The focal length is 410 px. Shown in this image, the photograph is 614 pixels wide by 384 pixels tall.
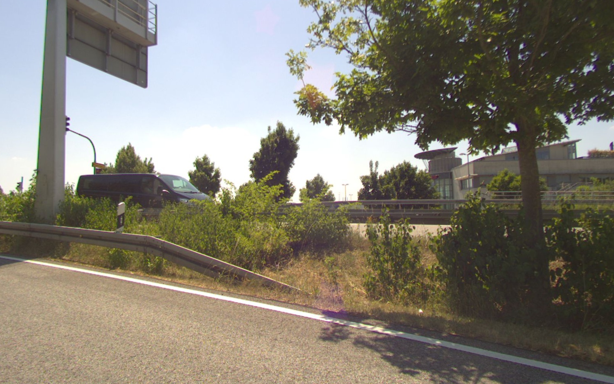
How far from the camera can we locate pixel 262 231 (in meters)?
8.23

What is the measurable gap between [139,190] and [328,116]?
9.42 m

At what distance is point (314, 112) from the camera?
228 inches

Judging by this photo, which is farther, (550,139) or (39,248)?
(39,248)

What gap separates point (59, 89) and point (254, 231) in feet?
23.0

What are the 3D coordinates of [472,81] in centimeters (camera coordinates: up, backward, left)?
(159, -617, -244)

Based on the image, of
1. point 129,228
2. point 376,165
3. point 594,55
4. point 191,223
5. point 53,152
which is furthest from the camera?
point 376,165

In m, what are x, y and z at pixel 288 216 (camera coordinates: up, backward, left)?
(-0.53, -8.90, 0.41)

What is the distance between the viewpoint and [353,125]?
19.8 ft

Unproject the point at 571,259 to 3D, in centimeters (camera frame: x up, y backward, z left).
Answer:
(-84, -552, -336)

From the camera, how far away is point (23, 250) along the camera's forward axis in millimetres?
9225

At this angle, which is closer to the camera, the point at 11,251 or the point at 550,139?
the point at 550,139

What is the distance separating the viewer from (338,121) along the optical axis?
19.9 ft

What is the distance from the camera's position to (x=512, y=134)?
5753 millimetres

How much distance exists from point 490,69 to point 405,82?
1.72m

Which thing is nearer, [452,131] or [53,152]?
[452,131]

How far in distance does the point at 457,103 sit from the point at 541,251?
78.3 inches

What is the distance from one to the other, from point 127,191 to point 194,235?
6482 millimetres

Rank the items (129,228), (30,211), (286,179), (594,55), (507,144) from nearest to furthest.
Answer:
(594,55) < (507,144) < (129,228) < (30,211) < (286,179)

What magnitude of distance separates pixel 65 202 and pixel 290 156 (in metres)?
26.1

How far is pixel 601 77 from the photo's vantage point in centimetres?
537

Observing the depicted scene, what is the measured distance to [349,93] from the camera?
18.2ft

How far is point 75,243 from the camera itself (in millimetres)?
8132
